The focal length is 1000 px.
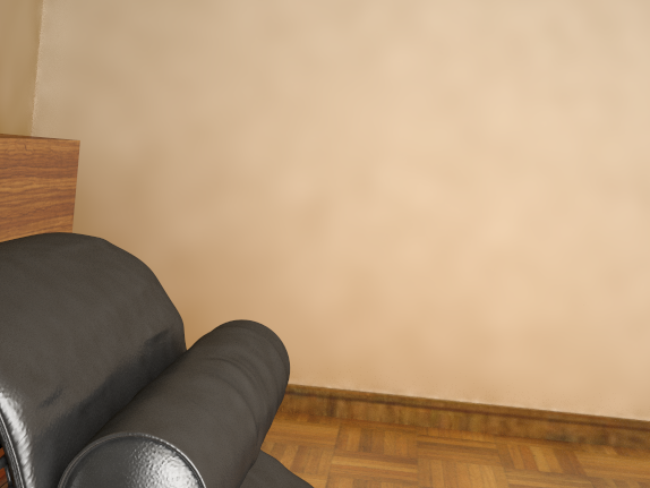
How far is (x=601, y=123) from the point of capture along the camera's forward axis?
3.41m

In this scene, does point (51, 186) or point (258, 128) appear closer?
point (51, 186)

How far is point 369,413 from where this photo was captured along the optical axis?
3.56 metres

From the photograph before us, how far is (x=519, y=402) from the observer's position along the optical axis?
352 cm

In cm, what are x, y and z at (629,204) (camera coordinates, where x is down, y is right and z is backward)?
(-14, 104, -343)

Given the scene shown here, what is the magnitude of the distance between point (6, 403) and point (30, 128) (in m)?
2.87

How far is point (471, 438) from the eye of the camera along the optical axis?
11.3 feet

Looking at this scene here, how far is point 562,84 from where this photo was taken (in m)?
3.41

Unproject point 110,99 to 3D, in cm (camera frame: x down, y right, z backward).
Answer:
(-52, -76, -353)

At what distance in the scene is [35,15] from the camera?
3464mm

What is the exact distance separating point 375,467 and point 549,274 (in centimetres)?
93

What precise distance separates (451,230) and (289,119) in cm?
68

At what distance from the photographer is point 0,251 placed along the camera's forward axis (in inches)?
43.6

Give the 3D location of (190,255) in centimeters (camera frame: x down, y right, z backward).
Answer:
(4, -47, -356)

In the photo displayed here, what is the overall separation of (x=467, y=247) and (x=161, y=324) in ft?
7.68

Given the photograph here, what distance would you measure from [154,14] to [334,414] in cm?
155

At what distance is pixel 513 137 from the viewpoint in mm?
3437

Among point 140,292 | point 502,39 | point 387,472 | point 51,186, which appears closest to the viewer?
point 140,292

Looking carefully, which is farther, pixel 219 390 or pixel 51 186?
pixel 51 186

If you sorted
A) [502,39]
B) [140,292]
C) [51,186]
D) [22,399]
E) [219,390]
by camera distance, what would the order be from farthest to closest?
[502,39] > [51,186] > [140,292] > [219,390] > [22,399]

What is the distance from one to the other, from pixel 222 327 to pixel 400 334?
89.8 inches

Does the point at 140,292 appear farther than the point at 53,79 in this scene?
No

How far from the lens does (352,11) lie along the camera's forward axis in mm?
3439
